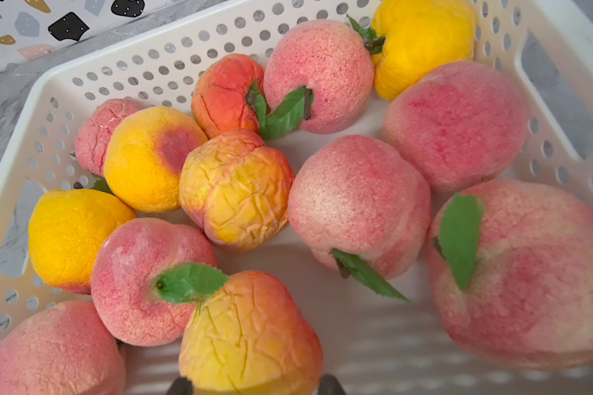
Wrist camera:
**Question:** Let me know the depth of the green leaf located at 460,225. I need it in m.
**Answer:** approx. 0.130 m

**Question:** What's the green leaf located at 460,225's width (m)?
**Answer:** approx. 0.015 m

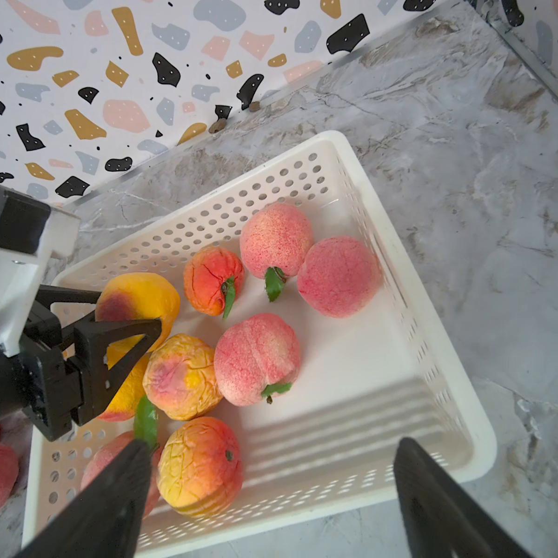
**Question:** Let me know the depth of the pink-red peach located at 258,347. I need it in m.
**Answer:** approx. 0.246 m

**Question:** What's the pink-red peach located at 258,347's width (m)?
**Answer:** approx. 0.070 m

